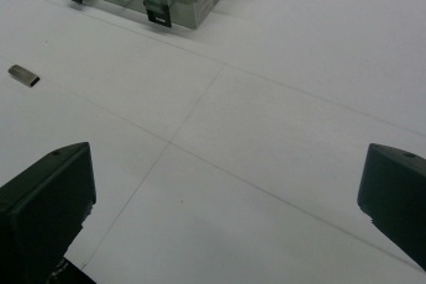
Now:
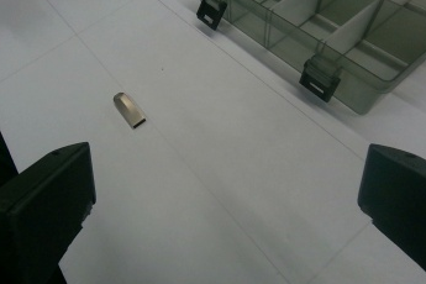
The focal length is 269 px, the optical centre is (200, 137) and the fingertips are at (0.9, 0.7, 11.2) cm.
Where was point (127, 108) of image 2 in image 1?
[21, 74]
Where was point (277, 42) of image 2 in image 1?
[131, 0]
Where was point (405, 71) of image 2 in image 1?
out of view
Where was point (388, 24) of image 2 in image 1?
out of view
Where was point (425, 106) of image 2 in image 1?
[234, 14]
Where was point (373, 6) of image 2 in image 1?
out of view
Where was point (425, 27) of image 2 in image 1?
out of view
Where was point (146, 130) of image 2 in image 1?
[42, 85]
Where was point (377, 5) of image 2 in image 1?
out of view
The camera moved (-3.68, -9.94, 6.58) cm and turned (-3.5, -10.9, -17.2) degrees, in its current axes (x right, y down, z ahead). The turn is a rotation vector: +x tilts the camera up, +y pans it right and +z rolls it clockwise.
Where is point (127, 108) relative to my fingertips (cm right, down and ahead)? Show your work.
Match in image 1: (21, 74)
Lens distortion: small
Corrected for the turn = (21, 74) rotated by (3.5, 10.9, 17.2) degrees = (110, 24)
Disparity in y = 24 − 108 = -84 px
Pixels from centre = 24 − 137 = -113 px
Depth = (focal length × move down − pixels from centre × move ahead) / disparity = (269 × (-9.94) − (-113) × 6.58) / (-84) = (-2673.86 − (-743.54)) / (-84) = -1930.32 / (-84) = 23.0 cm
Right of the camera = (x − centre x) × depth / focal length = (127 − 200) × 23.0 / 269 = -6.2 cm
Down from the camera = (y − centre y) × depth / focal length = (108 − 137) × 23.0 / 269 = -2.5 cm
From the fingertips = (right, down, depth) − fingertips = (-6.2, -2.5, 23.0) − (0.9, 0.7, 11.2) = (-7.1, -3.2, 11.8) cm
Between the fingers? no
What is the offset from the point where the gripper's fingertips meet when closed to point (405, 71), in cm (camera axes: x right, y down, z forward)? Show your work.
Match in image 1: out of view, so can't triangulate
Depth ≈ 15.9 cm
Right of the camera = (x − centre x) × depth / focal length = (405 − 200) × 15.9 / 269 = 12.1 cm
Down from the camera = (y − centre y) × depth / focal length = (71 − 137) × 15.9 / 269 = -3.9 cm
From the fingertips = (right, down, depth) − fingertips = (12.1, -3.9, 15.9) − (0.9, 0.7, 11.2) = (11.2, -4.6, 4.7) cm
Between the fingers? no
